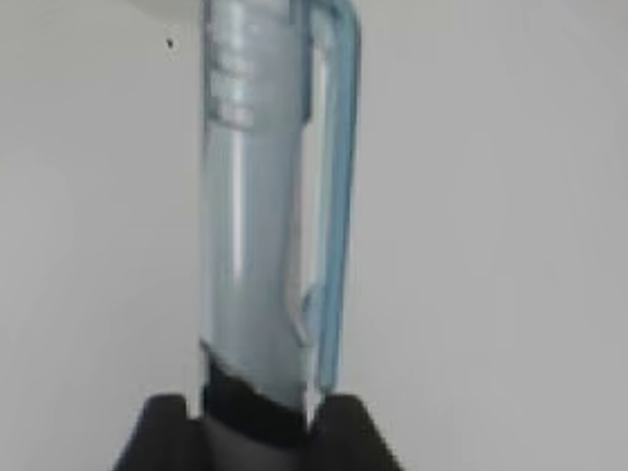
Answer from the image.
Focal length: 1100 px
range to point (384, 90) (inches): 12
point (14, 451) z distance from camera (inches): 11
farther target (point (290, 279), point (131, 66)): point (131, 66)
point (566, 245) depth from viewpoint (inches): 12
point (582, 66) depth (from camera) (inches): 12
